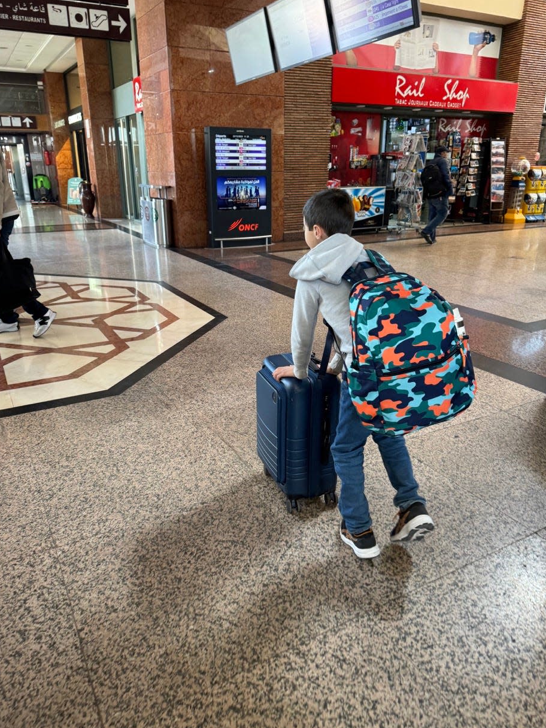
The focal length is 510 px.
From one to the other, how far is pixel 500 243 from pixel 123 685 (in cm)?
1002

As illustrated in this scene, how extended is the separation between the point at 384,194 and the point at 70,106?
13.8m

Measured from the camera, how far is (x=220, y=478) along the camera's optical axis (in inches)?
94.6

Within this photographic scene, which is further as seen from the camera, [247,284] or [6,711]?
[247,284]

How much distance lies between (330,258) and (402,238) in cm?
911

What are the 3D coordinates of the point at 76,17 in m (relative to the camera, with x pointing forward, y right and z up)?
(6.07, -2.34, 4.13)

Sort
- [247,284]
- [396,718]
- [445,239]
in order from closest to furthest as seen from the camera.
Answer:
[396,718], [247,284], [445,239]

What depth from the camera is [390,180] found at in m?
11.6

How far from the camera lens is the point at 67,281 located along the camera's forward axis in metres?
6.39

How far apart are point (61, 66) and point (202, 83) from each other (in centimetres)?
1221

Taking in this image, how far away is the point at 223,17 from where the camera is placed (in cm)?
826

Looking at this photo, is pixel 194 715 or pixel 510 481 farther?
pixel 510 481

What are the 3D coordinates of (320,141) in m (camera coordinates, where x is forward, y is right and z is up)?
(10.03, 0.93, 4.36)

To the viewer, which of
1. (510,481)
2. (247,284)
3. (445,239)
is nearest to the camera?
(510,481)

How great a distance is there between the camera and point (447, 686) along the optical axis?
142 cm

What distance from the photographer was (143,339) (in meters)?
4.29

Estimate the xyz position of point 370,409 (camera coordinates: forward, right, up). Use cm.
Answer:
(157, 30, -14)

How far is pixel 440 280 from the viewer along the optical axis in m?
6.44

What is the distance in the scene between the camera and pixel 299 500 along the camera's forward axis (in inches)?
87.8

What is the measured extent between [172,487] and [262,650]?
96 centimetres

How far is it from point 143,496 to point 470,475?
1.51 metres

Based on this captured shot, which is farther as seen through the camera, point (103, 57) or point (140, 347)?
point (103, 57)

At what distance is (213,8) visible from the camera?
321 inches
